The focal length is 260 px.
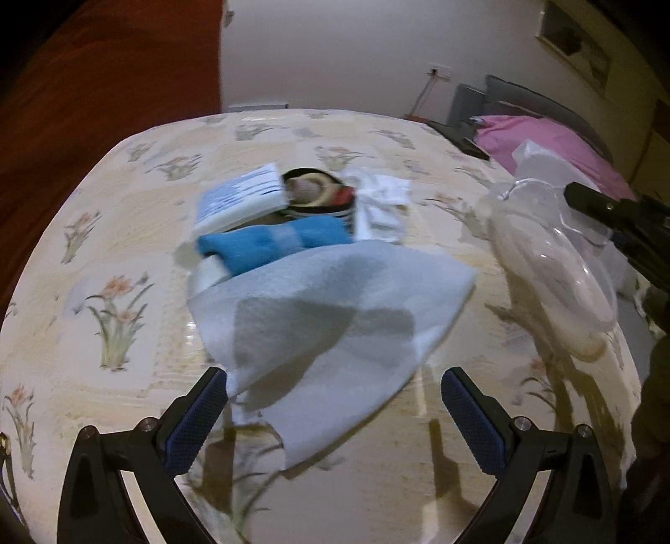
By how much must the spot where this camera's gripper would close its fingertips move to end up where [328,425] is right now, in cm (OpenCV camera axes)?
(-0.4, 3.0, -1.3)

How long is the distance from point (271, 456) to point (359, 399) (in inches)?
2.13

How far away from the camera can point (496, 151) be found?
104.8 centimetres

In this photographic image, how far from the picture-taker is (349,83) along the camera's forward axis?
4.099ft

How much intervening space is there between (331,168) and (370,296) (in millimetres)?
193

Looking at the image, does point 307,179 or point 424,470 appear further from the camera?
point 307,179

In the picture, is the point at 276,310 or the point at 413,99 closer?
the point at 276,310

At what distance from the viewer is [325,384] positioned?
0.13 m

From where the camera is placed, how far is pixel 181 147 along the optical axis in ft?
0.91

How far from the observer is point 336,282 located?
12.5cm

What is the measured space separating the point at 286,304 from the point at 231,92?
6.141 ft

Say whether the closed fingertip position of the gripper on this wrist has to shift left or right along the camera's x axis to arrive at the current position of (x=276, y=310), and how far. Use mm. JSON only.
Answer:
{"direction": "left", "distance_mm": 26}

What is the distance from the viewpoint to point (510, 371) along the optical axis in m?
0.15

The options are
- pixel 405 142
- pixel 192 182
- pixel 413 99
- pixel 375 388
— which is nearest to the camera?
pixel 375 388

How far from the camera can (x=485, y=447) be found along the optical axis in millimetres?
64

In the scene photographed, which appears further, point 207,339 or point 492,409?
point 207,339

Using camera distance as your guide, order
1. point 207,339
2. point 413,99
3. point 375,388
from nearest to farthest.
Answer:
point 207,339
point 375,388
point 413,99

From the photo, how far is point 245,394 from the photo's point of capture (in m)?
0.12

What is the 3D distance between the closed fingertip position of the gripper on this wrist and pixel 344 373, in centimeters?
0.8

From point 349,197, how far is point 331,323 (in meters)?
0.12

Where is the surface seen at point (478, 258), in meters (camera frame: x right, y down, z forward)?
(0.133, -0.034, 0.214)

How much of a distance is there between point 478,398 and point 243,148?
1.129ft

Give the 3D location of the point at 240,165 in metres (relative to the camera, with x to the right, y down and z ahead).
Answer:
(-0.108, -0.147, 0.251)

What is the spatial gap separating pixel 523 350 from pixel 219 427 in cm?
21.5

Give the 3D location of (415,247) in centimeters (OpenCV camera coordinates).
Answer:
(6.6, -4.0, 20.7)

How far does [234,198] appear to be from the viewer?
16.8 cm

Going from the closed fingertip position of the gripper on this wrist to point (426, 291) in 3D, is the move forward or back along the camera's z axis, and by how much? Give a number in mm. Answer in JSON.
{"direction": "forward", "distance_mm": 24}
